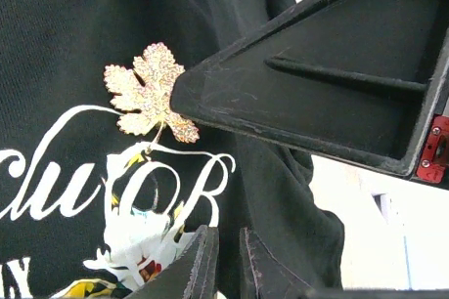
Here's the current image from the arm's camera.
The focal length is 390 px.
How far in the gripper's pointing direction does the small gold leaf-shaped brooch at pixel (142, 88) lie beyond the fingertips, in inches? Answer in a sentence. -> The forward distance from the fingertips along the gripper's axis to the small gold leaf-shaped brooch at pixel (142, 88) is 1.6 inches.
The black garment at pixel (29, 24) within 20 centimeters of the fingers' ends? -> Yes
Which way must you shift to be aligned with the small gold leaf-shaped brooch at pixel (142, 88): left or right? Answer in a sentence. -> To grasp the small gold leaf-shaped brooch at pixel (142, 88), the jaws have to slide left.
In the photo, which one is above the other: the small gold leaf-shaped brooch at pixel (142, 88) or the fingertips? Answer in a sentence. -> In the photo, the small gold leaf-shaped brooch at pixel (142, 88) is above the fingertips.
